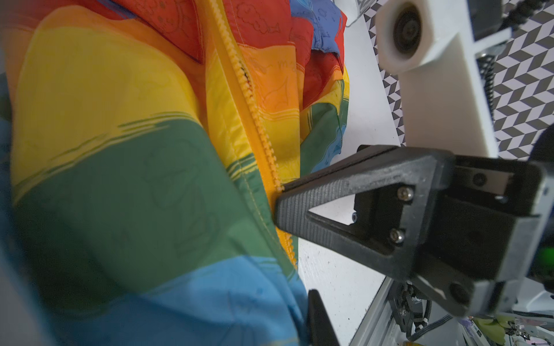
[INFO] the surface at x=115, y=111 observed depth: 7.3 centimeters
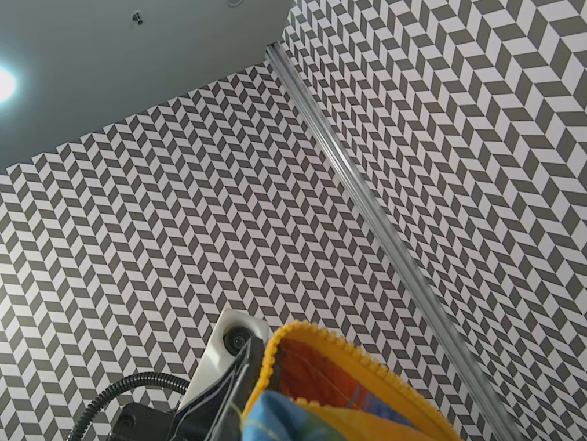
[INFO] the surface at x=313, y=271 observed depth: 80.3 centimeters
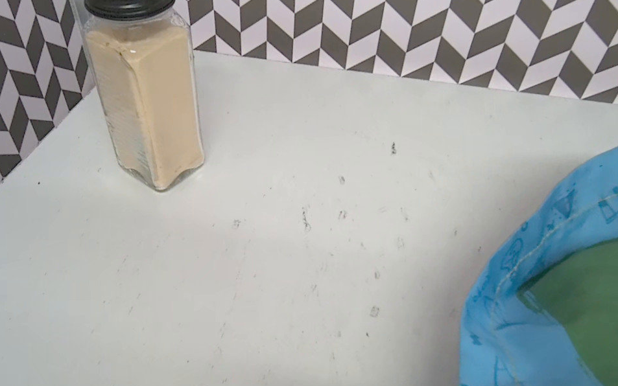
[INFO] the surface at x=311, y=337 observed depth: 22.0 centimeters
